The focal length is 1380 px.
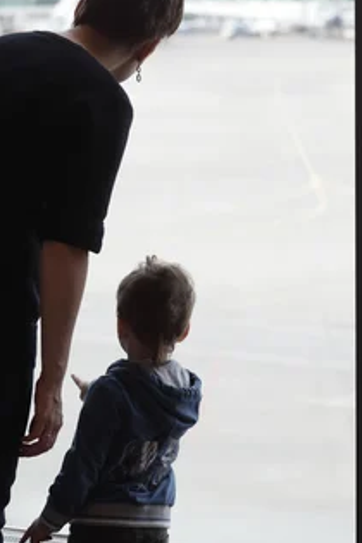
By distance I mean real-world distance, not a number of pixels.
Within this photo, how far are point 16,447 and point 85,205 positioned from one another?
0.45 metres

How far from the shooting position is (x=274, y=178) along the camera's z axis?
108 inches

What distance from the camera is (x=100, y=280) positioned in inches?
117

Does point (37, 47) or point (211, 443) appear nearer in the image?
point (37, 47)

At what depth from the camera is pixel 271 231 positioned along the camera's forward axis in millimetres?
2750

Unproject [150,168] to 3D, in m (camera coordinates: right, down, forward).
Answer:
(-0.06, -0.22, 2.89)

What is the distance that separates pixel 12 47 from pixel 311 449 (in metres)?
0.99

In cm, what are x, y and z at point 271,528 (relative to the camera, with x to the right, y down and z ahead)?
(18, 52, 279)

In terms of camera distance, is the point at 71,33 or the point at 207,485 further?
the point at 207,485

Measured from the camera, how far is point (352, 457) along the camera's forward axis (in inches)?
106

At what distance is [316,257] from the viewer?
2718mm

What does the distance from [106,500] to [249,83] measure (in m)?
0.87

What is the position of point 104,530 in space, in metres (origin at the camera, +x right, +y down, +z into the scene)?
(-0.14, 0.49, 2.58)

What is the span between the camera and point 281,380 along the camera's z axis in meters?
2.76

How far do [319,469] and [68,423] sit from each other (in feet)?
1.93

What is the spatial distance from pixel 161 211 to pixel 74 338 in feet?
1.14

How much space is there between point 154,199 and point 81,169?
2.10ft

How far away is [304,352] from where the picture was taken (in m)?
2.74

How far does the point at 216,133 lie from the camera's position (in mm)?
2797

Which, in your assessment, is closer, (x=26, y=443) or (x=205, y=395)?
(x=26, y=443)

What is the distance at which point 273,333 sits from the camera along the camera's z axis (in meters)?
2.76
